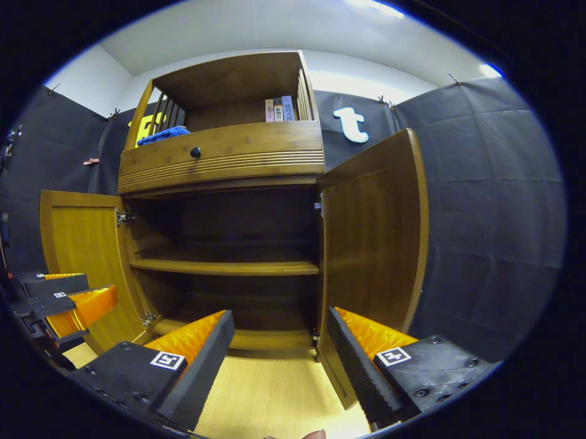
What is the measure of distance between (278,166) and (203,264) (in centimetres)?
34.7

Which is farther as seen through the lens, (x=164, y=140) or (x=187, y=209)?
(x=187, y=209)

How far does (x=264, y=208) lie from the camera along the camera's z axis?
2.676ft

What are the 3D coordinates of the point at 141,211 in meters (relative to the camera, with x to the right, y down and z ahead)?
(-0.493, -0.032, 0.501)

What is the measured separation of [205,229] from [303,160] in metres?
0.599

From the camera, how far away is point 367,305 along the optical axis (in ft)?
0.719

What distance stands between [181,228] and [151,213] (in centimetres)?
23.8

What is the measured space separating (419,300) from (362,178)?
3.524 ft

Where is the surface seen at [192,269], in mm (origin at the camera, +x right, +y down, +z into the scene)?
(-250, 142, 429)

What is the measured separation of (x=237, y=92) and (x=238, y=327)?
1.087m

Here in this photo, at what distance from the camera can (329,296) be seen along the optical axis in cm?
37.8

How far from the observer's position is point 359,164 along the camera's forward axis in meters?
0.228

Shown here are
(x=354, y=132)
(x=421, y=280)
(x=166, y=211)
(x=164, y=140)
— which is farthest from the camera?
(x=354, y=132)

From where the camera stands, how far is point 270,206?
817mm

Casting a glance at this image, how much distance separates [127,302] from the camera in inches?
14.03

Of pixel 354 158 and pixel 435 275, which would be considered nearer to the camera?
pixel 354 158

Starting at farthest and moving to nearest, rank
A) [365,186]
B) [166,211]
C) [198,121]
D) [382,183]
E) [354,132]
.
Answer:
[354,132] → [198,121] → [166,211] → [365,186] → [382,183]

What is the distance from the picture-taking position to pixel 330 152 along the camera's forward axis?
38.58 inches

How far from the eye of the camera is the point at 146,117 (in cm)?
73.5

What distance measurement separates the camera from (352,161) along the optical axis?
24.4 cm

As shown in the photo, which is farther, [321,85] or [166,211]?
[321,85]

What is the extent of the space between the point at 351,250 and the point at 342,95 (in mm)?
1219

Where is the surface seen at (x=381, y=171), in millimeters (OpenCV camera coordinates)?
(94, -58, 185)
